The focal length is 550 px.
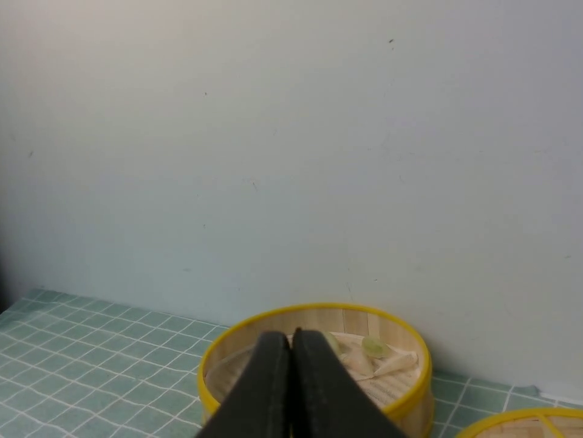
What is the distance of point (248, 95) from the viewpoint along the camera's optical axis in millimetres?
706

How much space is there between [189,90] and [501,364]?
1.715 ft

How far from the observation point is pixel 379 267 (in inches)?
27.01

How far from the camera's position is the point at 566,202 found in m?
0.555

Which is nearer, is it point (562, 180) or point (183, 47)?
point (562, 180)

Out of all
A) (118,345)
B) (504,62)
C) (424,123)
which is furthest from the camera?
(118,345)

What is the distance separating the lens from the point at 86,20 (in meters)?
0.811

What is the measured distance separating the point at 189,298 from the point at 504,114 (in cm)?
54.8

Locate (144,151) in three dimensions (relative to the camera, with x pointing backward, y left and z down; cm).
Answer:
(-83.2, 22.4, -10.2)

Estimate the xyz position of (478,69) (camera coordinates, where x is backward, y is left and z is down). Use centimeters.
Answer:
(-56.0, -18.5, -14.9)

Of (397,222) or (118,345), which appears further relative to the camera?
(118,345)

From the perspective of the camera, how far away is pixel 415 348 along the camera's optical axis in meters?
0.631

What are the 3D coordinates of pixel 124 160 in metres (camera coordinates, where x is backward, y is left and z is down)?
(-0.862, 0.263, -0.091)

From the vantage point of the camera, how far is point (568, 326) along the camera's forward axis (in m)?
0.591

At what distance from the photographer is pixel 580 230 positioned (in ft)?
1.826

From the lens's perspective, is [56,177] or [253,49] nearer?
[253,49]

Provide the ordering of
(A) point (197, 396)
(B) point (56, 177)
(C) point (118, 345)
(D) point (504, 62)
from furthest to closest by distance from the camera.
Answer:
(B) point (56, 177) → (C) point (118, 345) → (A) point (197, 396) → (D) point (504, 62)

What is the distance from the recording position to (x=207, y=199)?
2.614 feet

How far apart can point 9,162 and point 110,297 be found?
318 millimetres

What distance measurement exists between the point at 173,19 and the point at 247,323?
41.1 cm

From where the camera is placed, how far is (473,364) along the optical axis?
2.170 ft

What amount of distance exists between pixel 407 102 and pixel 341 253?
0.683ft

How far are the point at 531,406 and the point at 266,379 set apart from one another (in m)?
0.599
